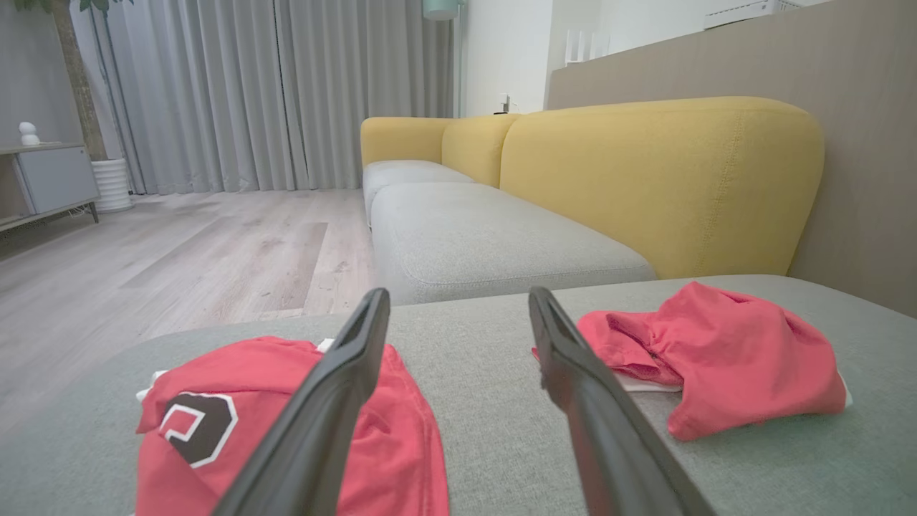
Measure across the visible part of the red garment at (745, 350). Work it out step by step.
Actual span ≈ 16.5 cm
Edge pixels: (624, 373), (823, 336)
Span in the image = √((823 - 624)² + (373 - 336)²) = 202 px
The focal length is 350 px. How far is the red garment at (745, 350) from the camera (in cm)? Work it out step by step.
Depth = focal length · actual span / span in the image = 350 · 16.5 / 202 = 28.6 cm
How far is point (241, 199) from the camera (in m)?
2.87
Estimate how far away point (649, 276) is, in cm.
74.6
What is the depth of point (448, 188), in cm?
138.4
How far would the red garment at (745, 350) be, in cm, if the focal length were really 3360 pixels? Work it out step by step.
Depth = focal length · actual span / span in the image = 3360 · 16.5 / 202 = 274.5 cm
